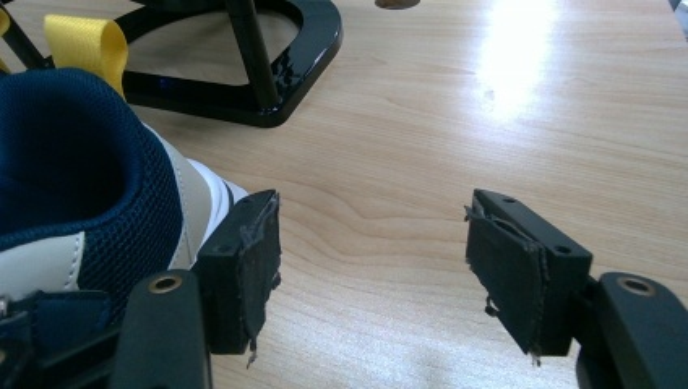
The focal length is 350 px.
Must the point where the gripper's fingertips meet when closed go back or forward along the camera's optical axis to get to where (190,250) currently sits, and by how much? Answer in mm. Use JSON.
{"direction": "forward", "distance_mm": 25}

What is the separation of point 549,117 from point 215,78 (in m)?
0.265

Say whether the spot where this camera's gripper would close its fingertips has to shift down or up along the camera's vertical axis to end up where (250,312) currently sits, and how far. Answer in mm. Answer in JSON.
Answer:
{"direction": "down", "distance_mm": 19}

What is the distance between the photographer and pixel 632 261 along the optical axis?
0.165 meters

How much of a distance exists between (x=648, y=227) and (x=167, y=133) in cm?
30.2

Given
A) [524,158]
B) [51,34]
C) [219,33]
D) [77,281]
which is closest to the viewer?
[77,281]

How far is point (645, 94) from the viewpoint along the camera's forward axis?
0.797ft

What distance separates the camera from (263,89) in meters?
0.238

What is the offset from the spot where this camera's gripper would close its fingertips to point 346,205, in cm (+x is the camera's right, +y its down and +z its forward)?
(-0.7, 0.0, 8.9)

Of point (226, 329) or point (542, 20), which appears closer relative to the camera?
point (226, 329)

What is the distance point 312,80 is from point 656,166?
232 mm

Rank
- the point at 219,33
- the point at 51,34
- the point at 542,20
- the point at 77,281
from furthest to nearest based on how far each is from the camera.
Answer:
1. the point at 219,33
2. the point at 542,20
3. the point at 51,34
4. the point at 77,281

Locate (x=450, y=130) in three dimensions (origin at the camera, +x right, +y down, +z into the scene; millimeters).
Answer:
(71, -43, 235)

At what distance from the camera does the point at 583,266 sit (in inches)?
2.69

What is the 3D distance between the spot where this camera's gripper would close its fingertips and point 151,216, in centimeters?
7.2

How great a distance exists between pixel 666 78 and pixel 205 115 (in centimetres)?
33.8

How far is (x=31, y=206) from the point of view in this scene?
0.129 meters

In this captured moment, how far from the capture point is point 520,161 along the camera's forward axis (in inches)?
8.34

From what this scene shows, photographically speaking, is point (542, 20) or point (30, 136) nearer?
point (30, 136)

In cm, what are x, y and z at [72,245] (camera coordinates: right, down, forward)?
(-7.1, 1.4, 9.2)

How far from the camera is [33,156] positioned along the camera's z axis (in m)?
0.124

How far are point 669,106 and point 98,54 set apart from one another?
0.321 meters

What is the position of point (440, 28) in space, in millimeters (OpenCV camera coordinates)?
(92, -157, 332)

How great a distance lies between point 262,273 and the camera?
0.281ft

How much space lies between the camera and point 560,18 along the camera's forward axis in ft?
1.061

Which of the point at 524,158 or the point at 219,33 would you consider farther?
the point at 219,33

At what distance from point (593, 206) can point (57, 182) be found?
0.810 ft
